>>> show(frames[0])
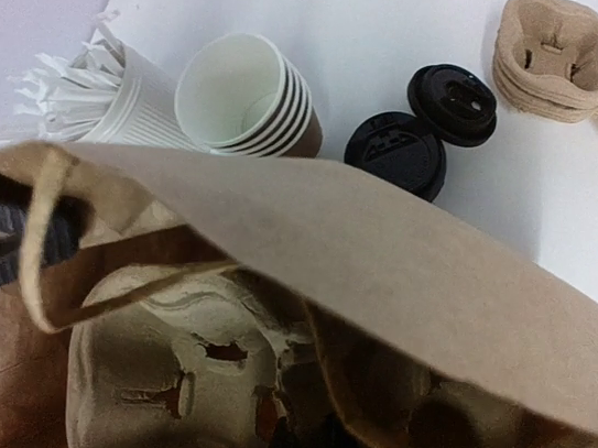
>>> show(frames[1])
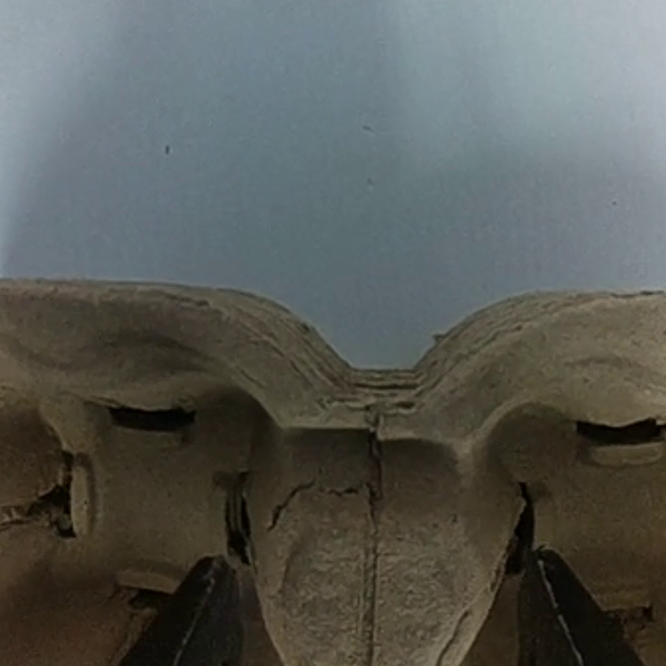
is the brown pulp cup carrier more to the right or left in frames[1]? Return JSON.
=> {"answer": "left"}
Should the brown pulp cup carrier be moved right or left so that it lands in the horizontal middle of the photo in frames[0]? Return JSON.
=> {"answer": "left"}
